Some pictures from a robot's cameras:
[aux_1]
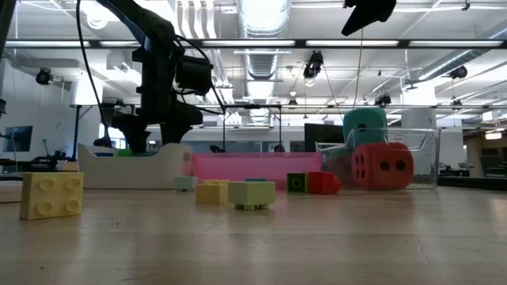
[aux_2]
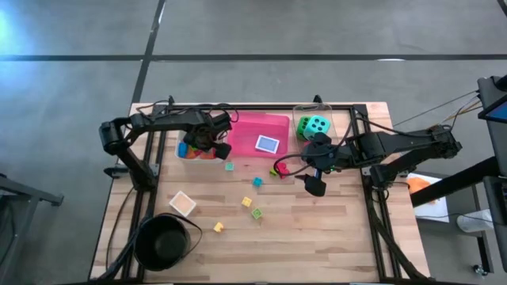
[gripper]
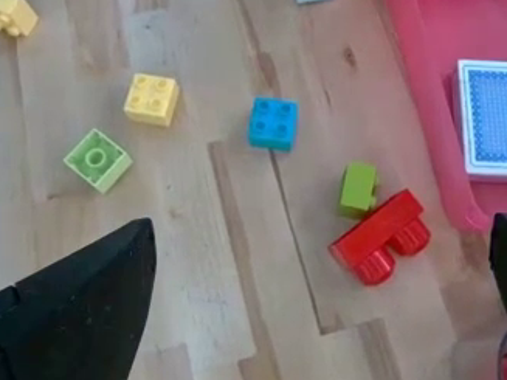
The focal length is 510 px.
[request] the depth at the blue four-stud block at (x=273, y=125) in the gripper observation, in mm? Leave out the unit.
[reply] 365
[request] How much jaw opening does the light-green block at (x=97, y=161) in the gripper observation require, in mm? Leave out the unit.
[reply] 38
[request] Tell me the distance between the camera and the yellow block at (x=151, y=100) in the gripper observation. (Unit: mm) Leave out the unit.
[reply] 371
